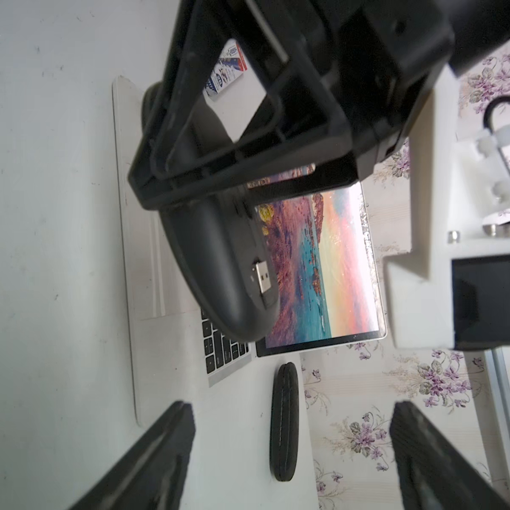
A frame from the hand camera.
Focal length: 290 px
In this wrist-cam shot, is the laptop at 193,365 on the left or the right side of the fingers?
left
how far away is the laptop at 193,365 from the camera in this shot
roughly 31.2 cm
